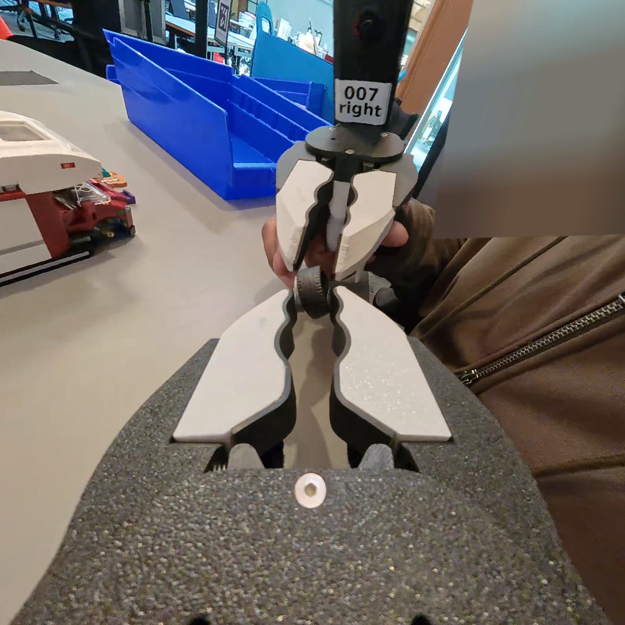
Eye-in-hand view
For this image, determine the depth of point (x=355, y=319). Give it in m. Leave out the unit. 0.103
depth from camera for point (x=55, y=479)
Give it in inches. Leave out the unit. 4.9
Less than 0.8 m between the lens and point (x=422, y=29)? no
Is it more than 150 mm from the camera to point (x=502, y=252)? yes
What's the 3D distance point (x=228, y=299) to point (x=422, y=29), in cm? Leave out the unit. 173.7
